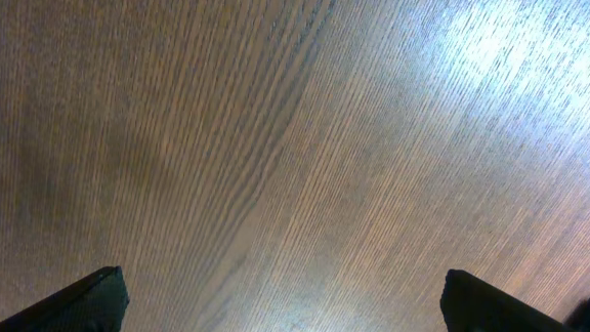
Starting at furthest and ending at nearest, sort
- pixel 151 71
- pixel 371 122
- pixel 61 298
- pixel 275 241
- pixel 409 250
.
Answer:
1. pixel 409 250
2. pixel 275 241
3. pixel 371 122
4. pixel 151 71
5. pixel 61 298

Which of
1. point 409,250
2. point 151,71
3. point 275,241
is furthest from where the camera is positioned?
point 409,250

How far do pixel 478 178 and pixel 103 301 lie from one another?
0.223 m

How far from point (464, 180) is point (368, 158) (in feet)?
0.235

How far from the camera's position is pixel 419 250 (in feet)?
0.791

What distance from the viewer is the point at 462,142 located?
21.1 centimetres

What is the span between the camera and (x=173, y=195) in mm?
190

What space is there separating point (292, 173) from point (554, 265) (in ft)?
0.769

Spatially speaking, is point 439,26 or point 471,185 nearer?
point 439,26

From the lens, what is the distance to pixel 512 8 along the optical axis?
0.596 ft

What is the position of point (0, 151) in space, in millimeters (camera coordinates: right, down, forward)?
(-152, -8, 163)

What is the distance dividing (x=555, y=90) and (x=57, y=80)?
0.279 m

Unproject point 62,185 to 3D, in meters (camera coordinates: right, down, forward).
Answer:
(-0.127, 0.011, 0.176)

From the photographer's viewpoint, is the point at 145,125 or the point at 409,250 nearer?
the point at 145,125

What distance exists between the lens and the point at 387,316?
263mm

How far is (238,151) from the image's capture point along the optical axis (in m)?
0.186

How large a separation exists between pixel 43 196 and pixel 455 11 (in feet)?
0.800

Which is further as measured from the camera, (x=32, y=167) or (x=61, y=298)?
(x=32, y=167)

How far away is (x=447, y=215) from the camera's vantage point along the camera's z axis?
0.232 meters

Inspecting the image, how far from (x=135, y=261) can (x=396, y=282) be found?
0.183m

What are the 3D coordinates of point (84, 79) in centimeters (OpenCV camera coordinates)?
(-10.3, -4.2, 15.7)

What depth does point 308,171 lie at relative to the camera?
0.654 ft

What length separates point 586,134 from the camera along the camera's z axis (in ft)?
0.739
